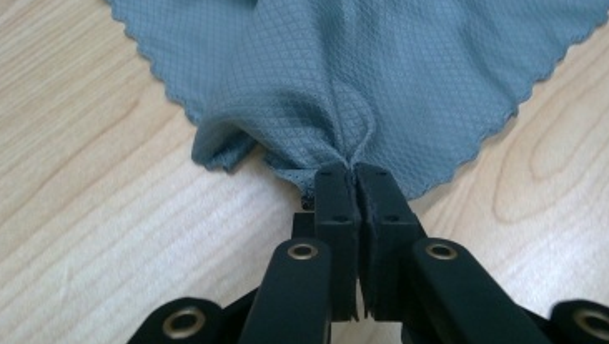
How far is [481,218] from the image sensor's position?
0.12 metres

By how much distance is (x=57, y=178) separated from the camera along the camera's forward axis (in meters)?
0.14

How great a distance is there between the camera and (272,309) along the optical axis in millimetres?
56

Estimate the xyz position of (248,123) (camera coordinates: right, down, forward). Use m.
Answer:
(-0.016, -0.014, 0.103)

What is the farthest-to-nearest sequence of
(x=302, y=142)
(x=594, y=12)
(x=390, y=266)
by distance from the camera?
(x=594, y=12) → (x=302, y=142) → (x=390, y=266)

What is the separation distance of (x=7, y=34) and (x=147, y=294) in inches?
5.40

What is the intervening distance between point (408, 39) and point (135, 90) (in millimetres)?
111

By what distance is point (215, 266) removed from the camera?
0.392 ft

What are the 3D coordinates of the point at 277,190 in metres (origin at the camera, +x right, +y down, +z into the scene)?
(-0.010, 0.006, 0.127)

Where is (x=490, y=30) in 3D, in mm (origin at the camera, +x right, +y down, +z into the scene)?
(74, -57, 142)

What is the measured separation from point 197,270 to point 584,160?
5.52 inches

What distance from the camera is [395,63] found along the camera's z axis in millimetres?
133

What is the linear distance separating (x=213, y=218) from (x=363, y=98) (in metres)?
0.07

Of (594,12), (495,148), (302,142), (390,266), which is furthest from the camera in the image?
(594,12)

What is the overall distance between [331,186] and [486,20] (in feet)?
0.36

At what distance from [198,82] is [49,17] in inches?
3.24

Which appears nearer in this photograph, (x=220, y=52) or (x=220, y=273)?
(x=220, y=273)

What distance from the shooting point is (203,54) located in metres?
0.15

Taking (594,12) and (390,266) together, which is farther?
(594,12)

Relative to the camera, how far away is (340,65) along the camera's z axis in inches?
5.09

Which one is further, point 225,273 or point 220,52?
point 220,52

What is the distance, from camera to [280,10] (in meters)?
0.12

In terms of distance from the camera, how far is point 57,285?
0.394 feet
